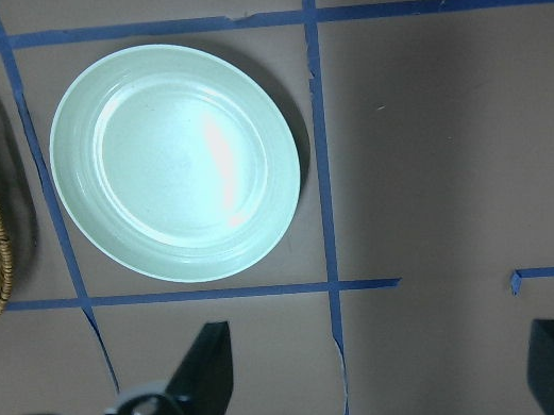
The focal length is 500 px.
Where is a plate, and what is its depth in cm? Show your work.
Pixel: (175, 164)
Opposite edges: (51, 163), (298, 163)
Size in the image = 298 - 51 = 247 px
Real size ≈ 19.6 cm
Depth = focal length × real size / size in the image = 500 × 19.6 / 247 = 39.7 cm
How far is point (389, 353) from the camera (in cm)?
49.5
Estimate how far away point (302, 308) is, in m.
0.474
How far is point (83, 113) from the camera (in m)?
0.386
